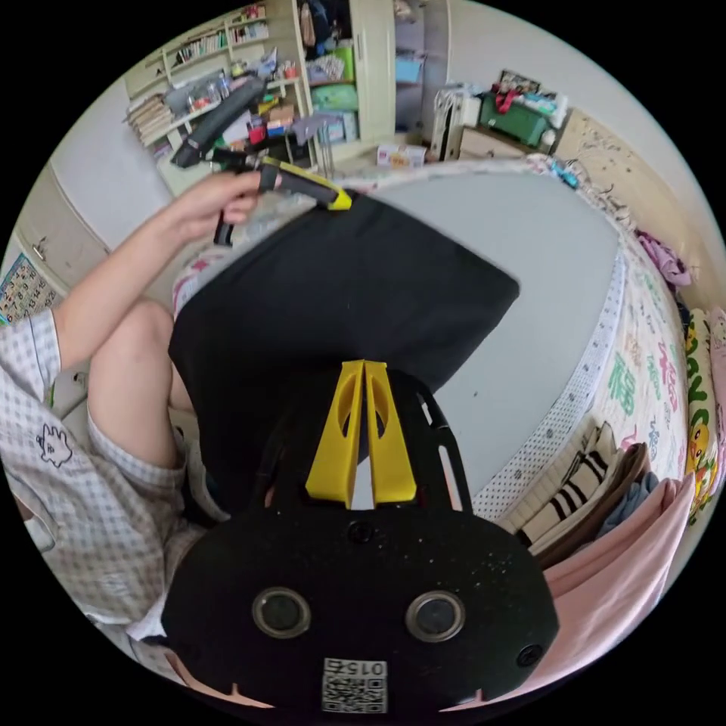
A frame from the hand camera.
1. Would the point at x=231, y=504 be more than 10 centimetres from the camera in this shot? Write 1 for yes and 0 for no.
1
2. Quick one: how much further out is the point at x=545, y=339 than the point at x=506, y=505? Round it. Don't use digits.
eight centimetres
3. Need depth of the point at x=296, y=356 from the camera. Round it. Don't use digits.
twenty-seven centimetres
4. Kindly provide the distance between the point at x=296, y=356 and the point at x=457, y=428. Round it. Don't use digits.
twenty-four centimetres
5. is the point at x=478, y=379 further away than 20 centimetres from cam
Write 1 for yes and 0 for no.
1
